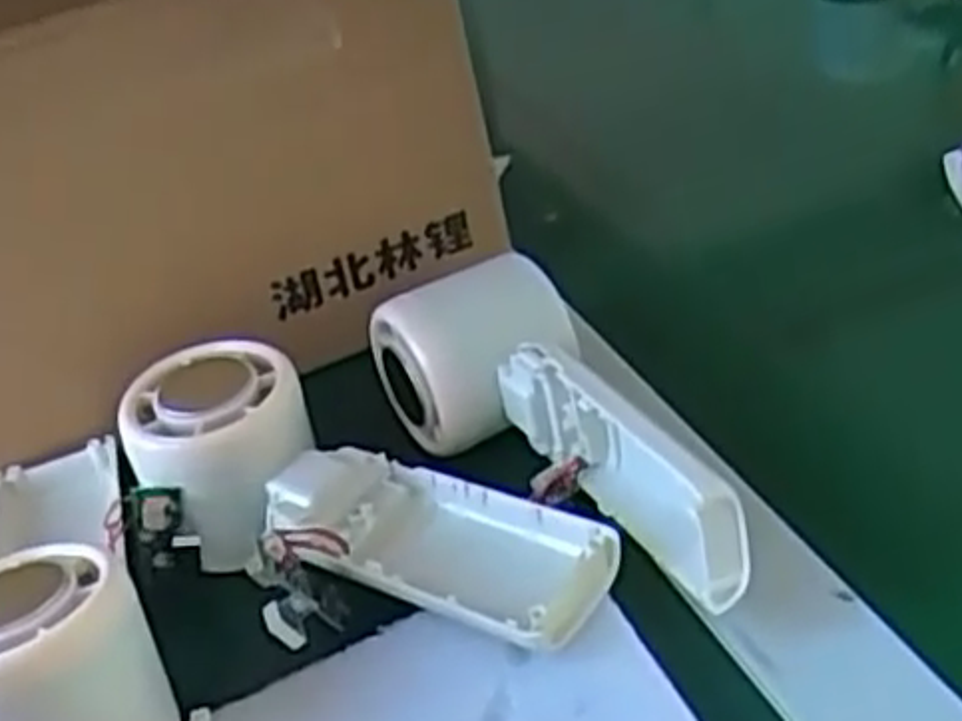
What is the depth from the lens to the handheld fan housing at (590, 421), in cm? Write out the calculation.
Opposite edges: (428, 283), (717, 615)
Real span across the view ≈ 13.6 cm
Span in pixels = √((717 - 428)² + (615 - 283)²) = 440 px
Focal length ≈ 1290 px
Distance = focal length × real span / span in pixels = 1290 × 13.6 / 440 = 39.9 cm
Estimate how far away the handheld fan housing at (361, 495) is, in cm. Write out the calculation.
Opposite edges: (122, 397), (573, 637)
Real span across the view ≈ 15.1 cm
Span in pixels = √((573 - 122)² + (637 - 397)²) = 511 px
Distance = focal length × real span / span in pixels = 1290 × 15.1 / 511 = 38.1 cm
